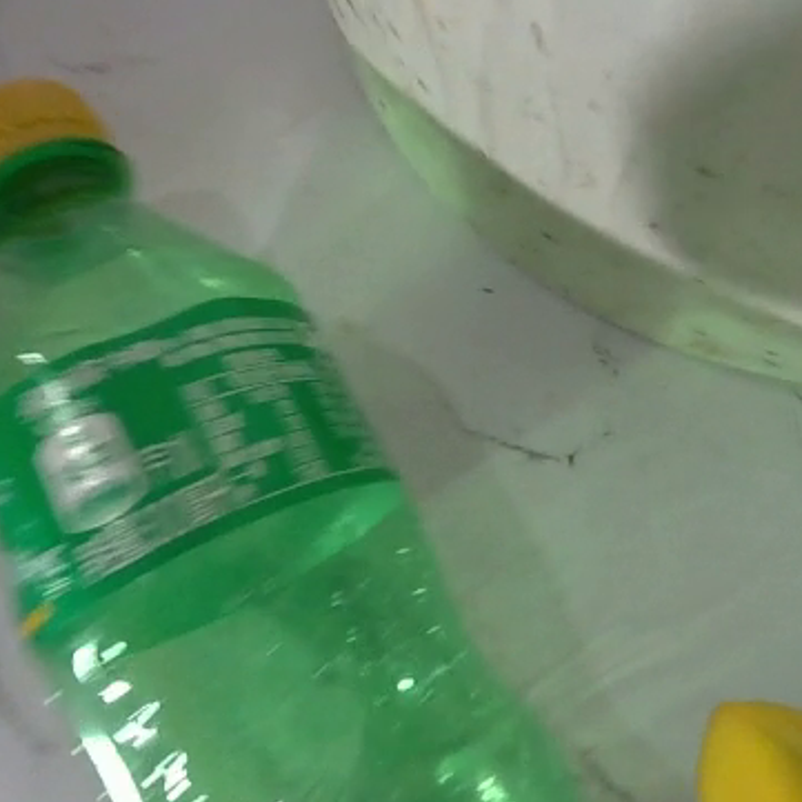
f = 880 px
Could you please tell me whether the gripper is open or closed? It can't be determined from this view.
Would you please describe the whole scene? A see-through green item with a printed label lies on a pale, scuffed surface. A large, round-edged white object with dark marks sits at the upper right, and part of a smooth yellow object shows in the lower right corner. The picture is slightly blurry.
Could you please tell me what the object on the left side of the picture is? It is a green plastic bottle with an orange-yellow cap and a green label.
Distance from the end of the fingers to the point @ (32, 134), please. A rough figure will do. 10 centimetres.
